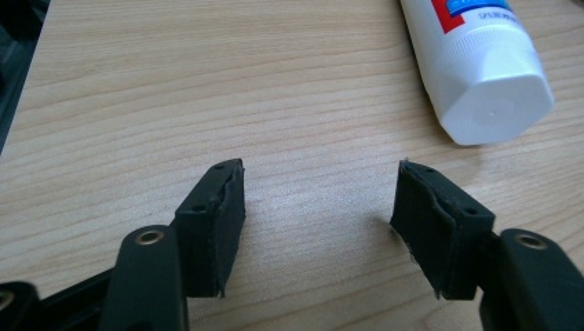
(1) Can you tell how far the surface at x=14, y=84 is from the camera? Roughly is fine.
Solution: Roughly 0.94 metres.
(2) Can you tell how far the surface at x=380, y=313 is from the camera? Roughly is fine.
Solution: Roughly 0.10 metres.
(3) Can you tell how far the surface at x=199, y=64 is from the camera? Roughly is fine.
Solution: Roughly 0.15 metres.
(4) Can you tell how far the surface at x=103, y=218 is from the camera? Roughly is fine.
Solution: Roughly 0.11 metres.
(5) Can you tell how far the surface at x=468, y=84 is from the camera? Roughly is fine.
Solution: Roughly 0.10 metres.
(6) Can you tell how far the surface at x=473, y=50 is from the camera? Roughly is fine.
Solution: Roughly 0.11 metres.
